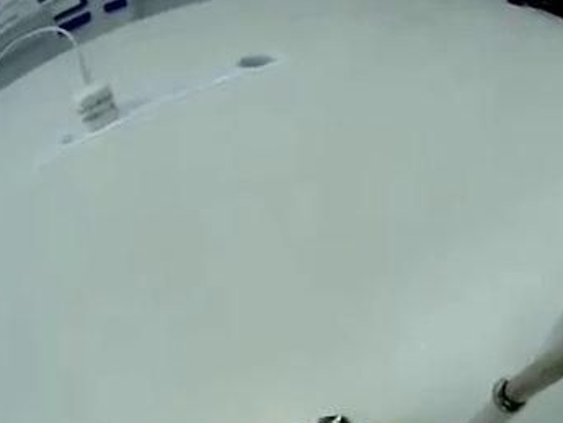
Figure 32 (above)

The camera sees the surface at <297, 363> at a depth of 131 mm.
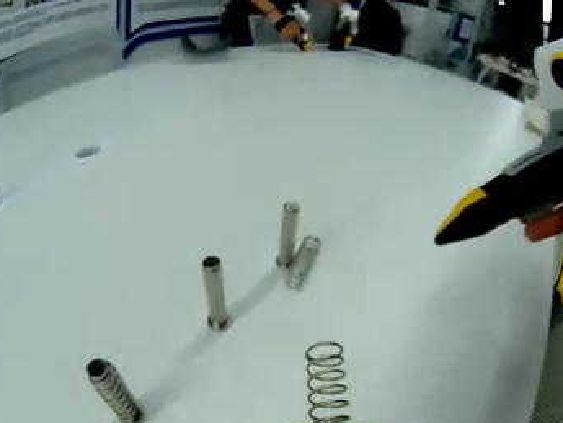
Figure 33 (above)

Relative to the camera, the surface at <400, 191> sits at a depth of 405 mm.
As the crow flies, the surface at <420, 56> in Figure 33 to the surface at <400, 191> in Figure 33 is 2214 mm.
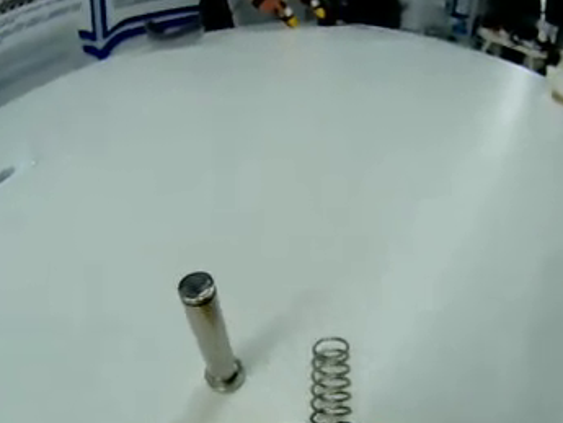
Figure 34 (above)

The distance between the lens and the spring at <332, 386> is 128 mm.
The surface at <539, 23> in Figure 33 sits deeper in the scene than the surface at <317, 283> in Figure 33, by 3719 mm.
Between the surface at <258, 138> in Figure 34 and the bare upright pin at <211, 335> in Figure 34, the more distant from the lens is the surface at <258, 138> in Figure 34.
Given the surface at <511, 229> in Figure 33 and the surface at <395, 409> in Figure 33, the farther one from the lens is the surface at <511, 229> in Figure 33.
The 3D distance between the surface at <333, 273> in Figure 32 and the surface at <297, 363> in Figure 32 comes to 47 mm.
